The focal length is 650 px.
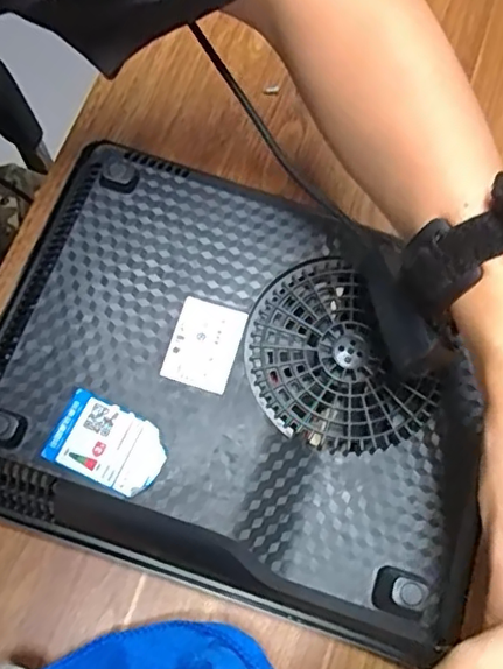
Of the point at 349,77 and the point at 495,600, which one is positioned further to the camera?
the point at 349,77

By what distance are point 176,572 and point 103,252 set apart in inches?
8.22

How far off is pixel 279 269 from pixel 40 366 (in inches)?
6.36

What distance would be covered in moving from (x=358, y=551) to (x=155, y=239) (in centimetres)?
23.4

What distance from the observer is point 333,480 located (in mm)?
390

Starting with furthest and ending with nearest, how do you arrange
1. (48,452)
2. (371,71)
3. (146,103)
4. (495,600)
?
(146,103)
(48,452)
(371,71)
(495,600)

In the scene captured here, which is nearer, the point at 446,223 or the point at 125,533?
the point at 446,223

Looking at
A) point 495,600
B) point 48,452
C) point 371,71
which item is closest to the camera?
point 495,600

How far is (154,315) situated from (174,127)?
0.190 meters

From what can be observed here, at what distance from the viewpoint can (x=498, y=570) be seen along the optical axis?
0.276 metres

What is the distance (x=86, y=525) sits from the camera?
1.273ft

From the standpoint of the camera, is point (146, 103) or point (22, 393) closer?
point (22, 393)

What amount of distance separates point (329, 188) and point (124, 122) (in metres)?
0.170

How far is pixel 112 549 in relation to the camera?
391 millimetres

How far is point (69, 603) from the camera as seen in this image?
1.286ft

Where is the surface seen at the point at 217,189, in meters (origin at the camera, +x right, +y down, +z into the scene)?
(-0.023, -0.096, 0.440)

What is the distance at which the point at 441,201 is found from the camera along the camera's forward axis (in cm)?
29.6

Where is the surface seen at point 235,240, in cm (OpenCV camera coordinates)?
(-1.1, -6.1, 43.0)

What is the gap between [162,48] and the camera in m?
0.545

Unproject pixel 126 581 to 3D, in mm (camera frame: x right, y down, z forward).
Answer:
(-79, 156, 398)

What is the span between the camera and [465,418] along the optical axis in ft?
1.337

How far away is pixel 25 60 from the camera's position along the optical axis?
632 millimetres

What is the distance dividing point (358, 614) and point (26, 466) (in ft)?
0.693
